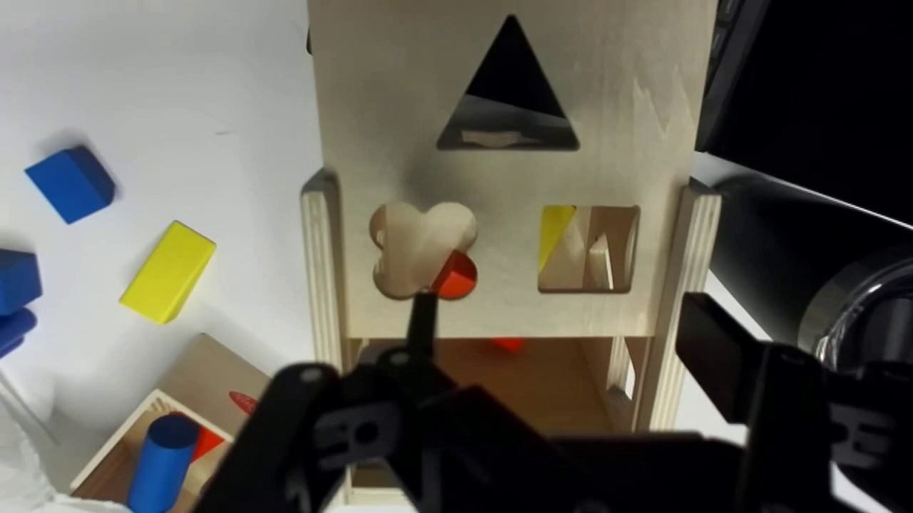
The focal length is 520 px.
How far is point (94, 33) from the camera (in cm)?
28.0
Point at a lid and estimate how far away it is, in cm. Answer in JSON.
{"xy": [499, 177], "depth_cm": 18.3}
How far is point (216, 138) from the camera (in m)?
0.30
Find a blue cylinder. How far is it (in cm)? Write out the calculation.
Location: (164, 462)
Endpoints: (139, 456), (187, 472)
Apparent size = sqrt((187 - 139)^2 + (472 - 456)^2) = 51 px
True size: about 3.0 cm
Distance = focal length * true size / apparent size = 520 * 3.0 / 51 = 30.6 cm
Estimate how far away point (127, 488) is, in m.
0.36
